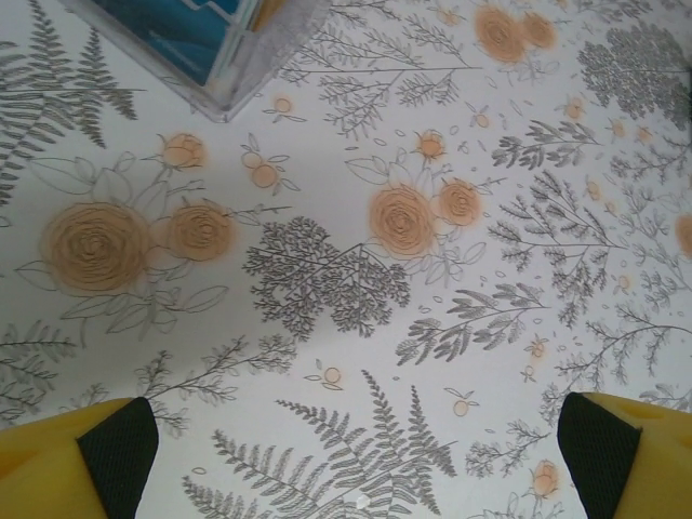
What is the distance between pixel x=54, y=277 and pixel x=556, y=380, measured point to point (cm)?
Estimated: 26.1 cm.

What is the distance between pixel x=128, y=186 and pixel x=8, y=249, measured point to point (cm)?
Estimated: 5.0 cm.

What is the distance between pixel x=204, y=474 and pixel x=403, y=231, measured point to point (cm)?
Estimated: 14.9 cm.

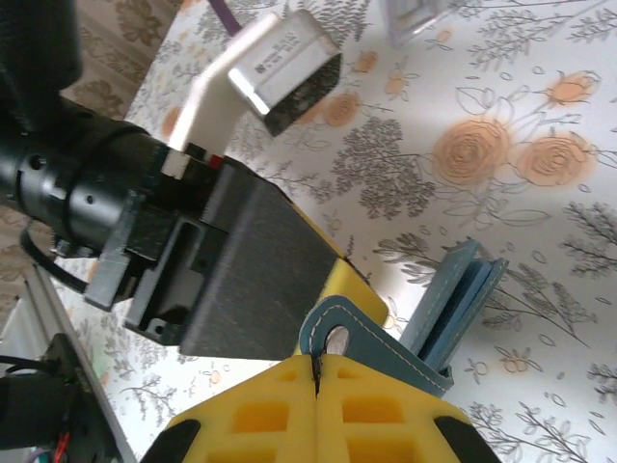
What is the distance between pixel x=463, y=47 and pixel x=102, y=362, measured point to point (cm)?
Estimated: 42.0 cm.

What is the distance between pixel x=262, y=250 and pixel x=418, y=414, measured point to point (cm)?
Estimated: 6.6 cm.

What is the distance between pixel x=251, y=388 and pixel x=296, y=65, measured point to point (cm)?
Estimated: 11.6 cm.

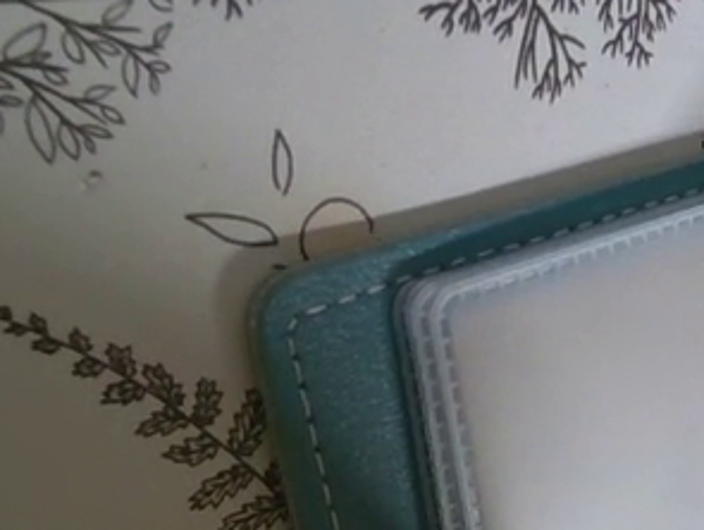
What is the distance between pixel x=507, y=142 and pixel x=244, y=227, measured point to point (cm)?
Estimated: 2.8 cm.

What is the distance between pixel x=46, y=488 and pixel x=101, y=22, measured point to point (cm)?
Estimated: 3.6 cm.

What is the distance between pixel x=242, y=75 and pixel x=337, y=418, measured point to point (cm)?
Estimated: 3.0 cm.

